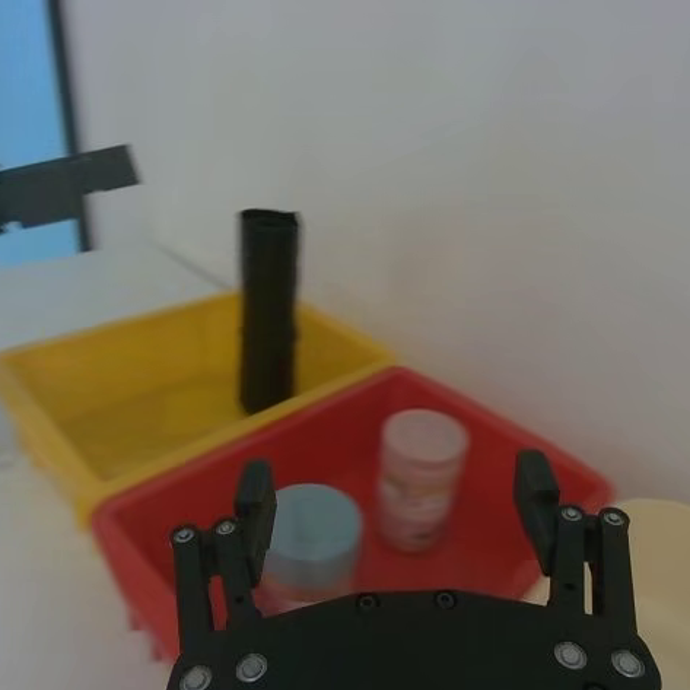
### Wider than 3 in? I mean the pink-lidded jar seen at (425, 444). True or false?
false

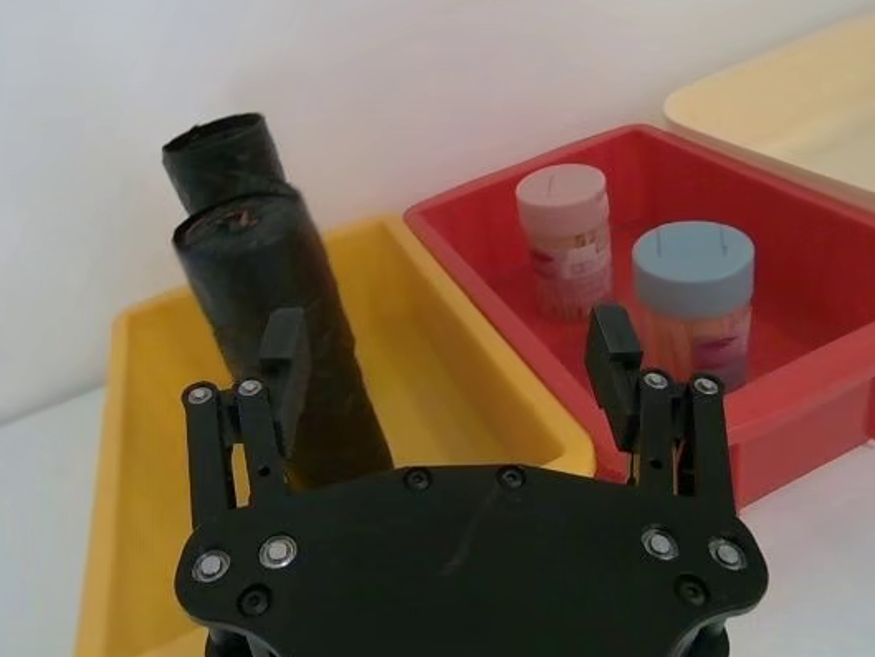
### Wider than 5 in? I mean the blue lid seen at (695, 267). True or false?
false

